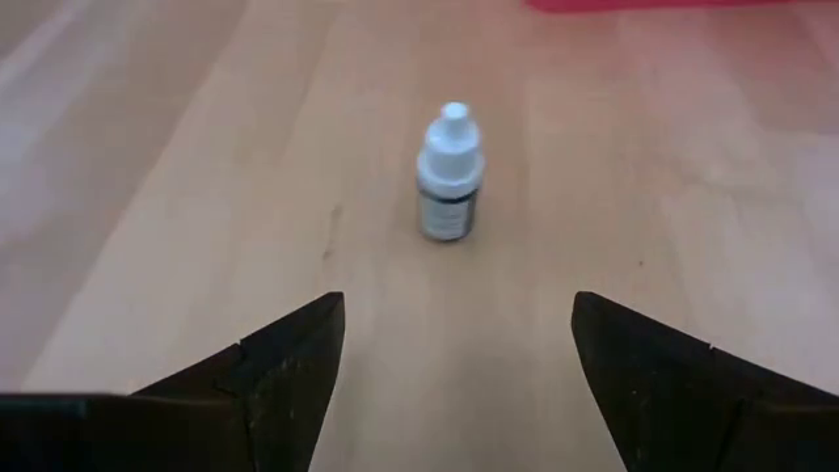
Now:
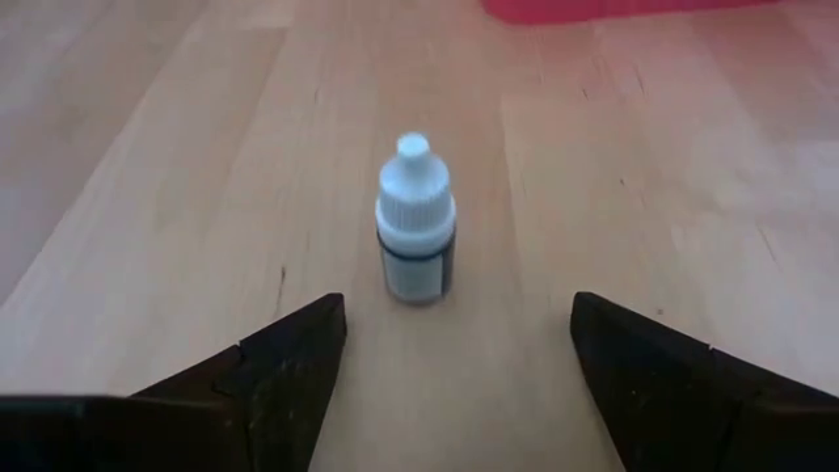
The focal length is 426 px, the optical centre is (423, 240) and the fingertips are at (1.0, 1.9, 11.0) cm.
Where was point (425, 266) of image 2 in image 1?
[454, 207]
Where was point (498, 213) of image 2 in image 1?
[517, 174]
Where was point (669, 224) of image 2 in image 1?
[660, 194]
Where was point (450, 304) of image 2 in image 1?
[471, 247]
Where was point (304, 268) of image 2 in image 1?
[353, 210]
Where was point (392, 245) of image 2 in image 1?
[429, 188]
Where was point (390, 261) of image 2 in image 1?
[425, 203]
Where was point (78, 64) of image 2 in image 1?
[157, 28]
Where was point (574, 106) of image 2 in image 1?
[592, 89]
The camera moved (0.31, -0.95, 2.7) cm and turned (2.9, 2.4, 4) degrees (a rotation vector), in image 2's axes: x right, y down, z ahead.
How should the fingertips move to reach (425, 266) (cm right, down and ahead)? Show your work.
Same point in image 1: (454, 207)
Lens distortion: small
Corrected for the turn = (454, 207) rotated by (-2.9, -2.4, -4) degrees = (434, 227)
Disparity in y = 227 - 266 = -39 px
Pixels from centre = 227 - 240 = -13 px
Depth = (focal length · move down - pixels from centre · move ahead) / disparity = (426 · (-0.95) - (-13) · 2.7) / (-39) = (-404.7 - (-35.1)) / (-39) = -369.6 / (-39) = 9.5 cm
Right of the camera = (x - centre x) · depth / focal length = (425 - 423) · 9.5 / 426 = 0.0 cm
Down from the camera = (y - centre y) · depth / focal length = (266 - 240) · 9.5 / 426 = 0.6 cm
Offset = (right, down, depth) - fingertips = (0.0, 0.6, 9.5) - (1.0, 1.9, 11.0) = (-1.0, -1.3, -1.5) cm
Between the fingers? maybe
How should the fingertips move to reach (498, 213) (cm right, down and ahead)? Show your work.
Same point in image 1: (517, 174)
Lens distortion: small
Corrected for the turn = (517, 174) rotated by (-2.9, -2.4, -4) degrees = (494, 191)
Disparity in y = 191 - 213 = -22 px
Pixels from centre = 191 - 240 = -49 px
Depth = (focal length · move down - pixels from centre · move ahead) / disparity = (426 · (-0.95) - (-49) · 2.7) / (-22) = (-404.7 - (-132.3)) / (-22) = -272.4 / (-22) = 12.4 cm
Right of the camera = (x - centre x) · depth / focal length = (498 - 423) · 12.4 / 426 = 2.2 cm
Down from the camera = (y - centre y) · depth / focal length = (213 - 240) · 12.4 / 426 = -0.8 cm
Offset = (right, down, depth) - fingertips = (2.2, -0.8, 12.4) - (1.0, 1.9, 11.0) = (1.2, -2.7, 1.4) cm
Between the fingers? no
